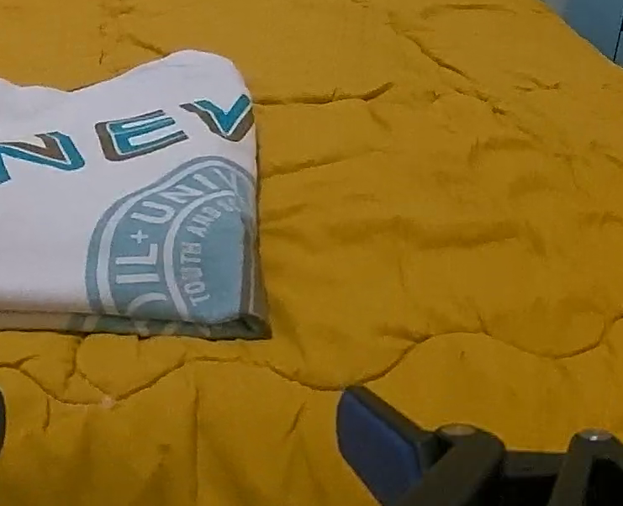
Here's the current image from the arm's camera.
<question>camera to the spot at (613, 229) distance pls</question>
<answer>15.0 in.</answer>
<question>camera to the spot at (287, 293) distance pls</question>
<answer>12.3 in.</answer>
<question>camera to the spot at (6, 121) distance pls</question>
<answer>17.5 in.</answer>
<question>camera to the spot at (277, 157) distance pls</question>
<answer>17.3 in.</answer>
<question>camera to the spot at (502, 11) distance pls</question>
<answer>34.0 in.</answer>
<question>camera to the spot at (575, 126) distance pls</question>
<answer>21.1 in.</answer>
